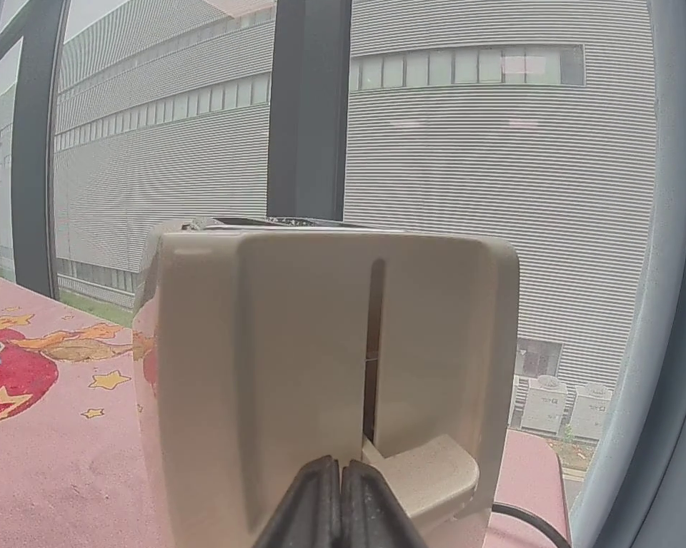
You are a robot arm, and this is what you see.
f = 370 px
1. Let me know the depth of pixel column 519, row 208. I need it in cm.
57.1 cm
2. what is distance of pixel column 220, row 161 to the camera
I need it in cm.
86.6 cm
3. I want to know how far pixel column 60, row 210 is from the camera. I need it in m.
1.318 m
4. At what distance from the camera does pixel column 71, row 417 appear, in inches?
10.0 in
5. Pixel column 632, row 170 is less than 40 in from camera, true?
Yes
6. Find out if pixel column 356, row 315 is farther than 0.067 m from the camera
Yes
